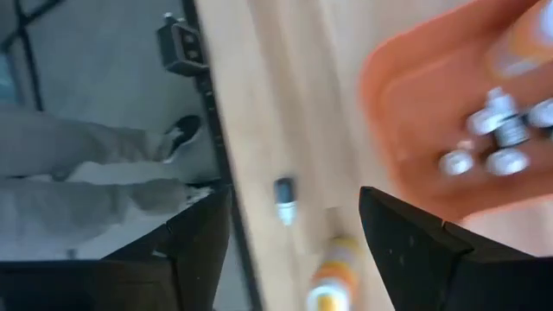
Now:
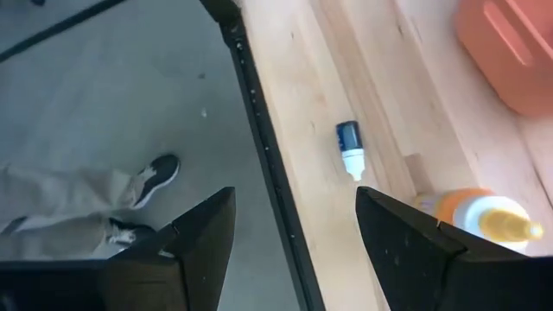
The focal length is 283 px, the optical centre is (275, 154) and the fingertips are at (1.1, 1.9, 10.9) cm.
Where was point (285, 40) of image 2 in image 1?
[244, 94]
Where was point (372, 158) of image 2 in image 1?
[300, 208]
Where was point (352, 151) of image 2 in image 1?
[284, 204]
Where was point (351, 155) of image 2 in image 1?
[283, 207]
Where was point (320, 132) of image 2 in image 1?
[264, 181]
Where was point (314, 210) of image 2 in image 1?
[263, 236]
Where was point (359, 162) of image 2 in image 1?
[289, 212]
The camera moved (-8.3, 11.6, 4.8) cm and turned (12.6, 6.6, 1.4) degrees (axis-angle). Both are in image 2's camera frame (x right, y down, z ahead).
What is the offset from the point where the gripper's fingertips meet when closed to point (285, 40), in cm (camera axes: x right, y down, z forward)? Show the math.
In image 1: (244, 94)
Lens distortion: small
Corrected for the turn = (244, 94) rotated by (-12.6, -6.6, -1.4) degrees = (211, 158)
Shift in y = 158 - 40 = 118 px
Pixels from centre = 158 - 154 = 4 px
Depth = (focal length * move down - pixels from centre * move ahead) / shift = (283 * 11.6 - 4 * 4.8) / 118 = (3282.8 - 19.2) / 118 = 3263.6 / 118 = 27.7 cm
Right of the camera = (x - centre x) * depth / focal length = (285 - 275) * 27.7 / 283 = 1.0 cm
Down from the camera = (y - centre y) * depth / focal length = (40 - 154) * 27.7 / 283 = -11.2 cm
From the fingertips = (right, down, depth) - fingertips = (1.0, -11.2, 27.7) - (1.1, 1.9, 10.9) = (-0.1, -13.1, 16.8) cm
Would closing now pinch that exact spot? no
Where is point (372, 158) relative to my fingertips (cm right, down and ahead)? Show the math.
In image 1: (300, 208)
Lens distortion: small
Corrected for the turn = (300, 208) rotated by (-12.6, -6.6, -1.4) degrees = (270, 276)
Shift in y = 276 - 158 = 118 px
Pixels from centre = 276 - 154 = 122 px
Depth = (focal length * move down - pixels from centre * move ahead) / shift = (283 * 11.6 - 122 * 4.8) / 118 = (3282.8 - 585.6) / 118 = 2697.2 / 118 = 22.9 cm
Right of the camera = (x - centre x) * depth / focal length = (372 - 275) * 22.9 / 283 = 7.8 cm
Down from the camera = (y - centre y) * depth / focal length = (158 - 154) * 22.9 / 283 = 0.3 cm
From the fingertips = (right, down, depth) - fingertips = (7.8, 0.3, 22.9) - (1.1, 1.9, 10.9) = (6.7, -1.6, 12.0) cm
Would closing now pinch that exact spot? no
